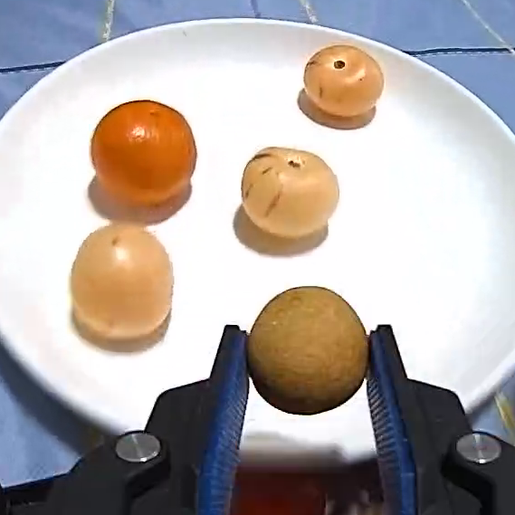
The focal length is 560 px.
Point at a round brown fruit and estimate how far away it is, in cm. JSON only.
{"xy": [307, 350], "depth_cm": 10.9}
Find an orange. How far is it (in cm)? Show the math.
Location: (144, 152)
Edges: (143, 100), (143, 210)
Size in pixels = 210 − 100 = 110 px
Actual size ≈ 4.7 cm
Depth = focal length × actual size ÷ size in pixels = 560 × 4.7 ÷ 110 = 23.9 cm
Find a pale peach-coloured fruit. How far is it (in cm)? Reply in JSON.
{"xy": [121, 281], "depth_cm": 18.0}
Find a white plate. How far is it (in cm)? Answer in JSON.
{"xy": [495, 190], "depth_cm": 26.2}
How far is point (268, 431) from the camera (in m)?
0.160
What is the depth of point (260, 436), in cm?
15.6
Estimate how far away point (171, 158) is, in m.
0.227
